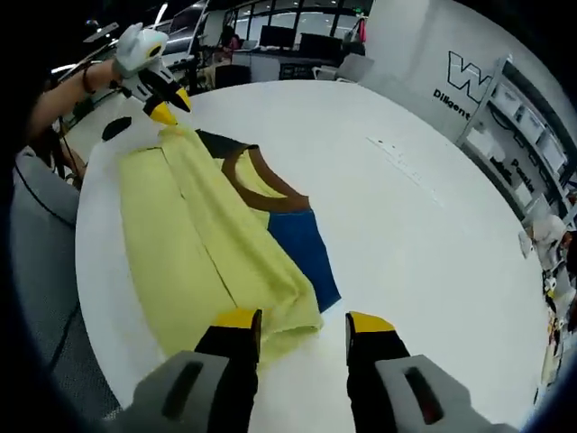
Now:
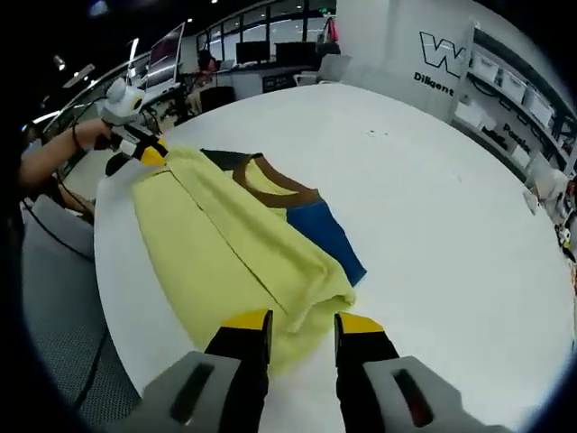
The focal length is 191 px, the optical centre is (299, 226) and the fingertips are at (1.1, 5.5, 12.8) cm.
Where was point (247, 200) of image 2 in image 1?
[230, 197]
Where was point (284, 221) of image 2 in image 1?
[264, 228]
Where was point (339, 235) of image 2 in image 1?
[320, 253]
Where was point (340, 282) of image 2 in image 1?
[309, 307]
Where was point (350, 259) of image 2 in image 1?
[325, 282]
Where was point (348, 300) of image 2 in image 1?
[315, 326]
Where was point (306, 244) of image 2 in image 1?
[282, 258]
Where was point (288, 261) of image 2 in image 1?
[260, 274]
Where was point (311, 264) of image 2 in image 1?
[283, 283]
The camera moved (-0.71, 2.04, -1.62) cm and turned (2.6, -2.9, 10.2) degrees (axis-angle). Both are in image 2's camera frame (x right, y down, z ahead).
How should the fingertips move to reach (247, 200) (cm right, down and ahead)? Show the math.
Match in image 1: (230, 197)
Lens distortion: small
Without the rotation = (230, 197) rotated by (-2.6, 2.9, -10.2) degrees = (238, 218)
Disparity in y = 218 − 200 = 18 px
Pixels from centre = 218 − 226 = -8 px
Depth = (focal length × move down − pixels from centre × move ahead) ÷ disparity = (191 × 2.04 − (-8) × (-1.62)) ÷ 18 = (389.64 − 12.96) ÷ 18 = 376.68 ÷ 18 = 20.9 cm
Right of the camera ≈ -5.9 cm
Down from the camera ≈ -2.9 cm
Offset = (right, down, depth) − fingertips = (-5.9, -2.9, 20.9) − (1.1, 5.5, 12.8) = (-7.0, -8.4, 8.1) cm
If I closed now, would that point be between the fingertips? no
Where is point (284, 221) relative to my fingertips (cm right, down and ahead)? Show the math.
Match in image 1: (264, 228)
Lens distortion: small
Without the rotation = (264, 228) rotated by (-2.6, 2.9, -10.2) degrees = (275, 242)
Disparity in y = 242 − 221 = 21 px
Pixels from centre = 242 − 226 = 16 px
Depth = (focal length × move down − pixels from centre × move ahead) ÷ disparity = (191 × 2.04 − 16 × (-1.62)) ÷ 21 = (389.64 − (-25.92)) ÷ 21 = 415.56 ÷ 21 = 19.8 cm
Right of the camera = (x − centre x) × depth ÷ focal length = (284 − 299) × 19.8 ÷ 191 = -1.6 cm
Down from the camera = (y − centre y) × depth ÷ focal length = (221 − 226) × 19.8 ÷ 191 = -0.5 cm
Offset = (right, down, depth) − fingertips = (-1.6, -0.5, 19.8) − (1.1, 5.5, 12.8) = (-2.7, -6.0, 7.0) cm
If I closed now, would that point be between the fingertips? no
